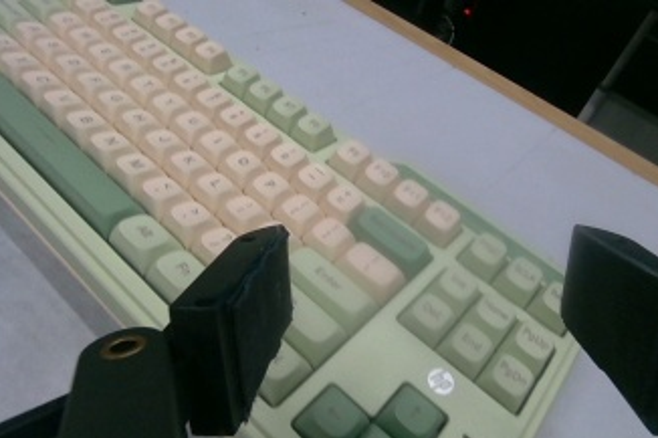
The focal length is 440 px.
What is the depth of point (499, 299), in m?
0.184
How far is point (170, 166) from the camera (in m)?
0.195
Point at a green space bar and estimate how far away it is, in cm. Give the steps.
Position in the image: (103, 204)
Edge pixels: (31, 165), (62, 133)
Apparent span = √((62 − 31)² + (165 − 133)²) = 45 px
True span ≈ 1.8 cm
Distance from the camera = focal length × true span ÷ apparent span = 440 × 1.8 ÷ 45 = 17.6 cm
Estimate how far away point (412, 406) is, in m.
0.147
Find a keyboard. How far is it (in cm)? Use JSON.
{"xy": [152, 150], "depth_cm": 19.8}
